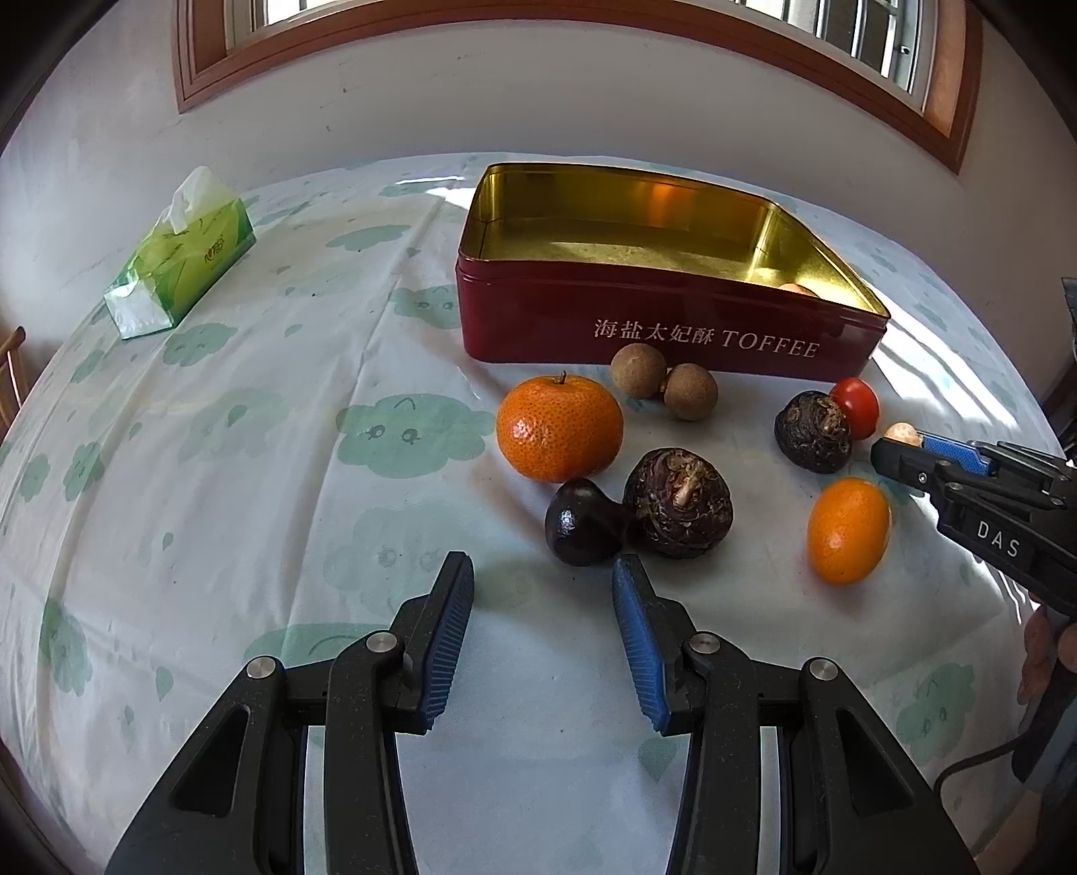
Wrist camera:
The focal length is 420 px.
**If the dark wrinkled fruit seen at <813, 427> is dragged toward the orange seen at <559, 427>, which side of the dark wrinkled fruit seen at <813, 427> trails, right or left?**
Right.

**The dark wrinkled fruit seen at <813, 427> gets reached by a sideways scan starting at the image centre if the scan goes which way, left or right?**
Right.

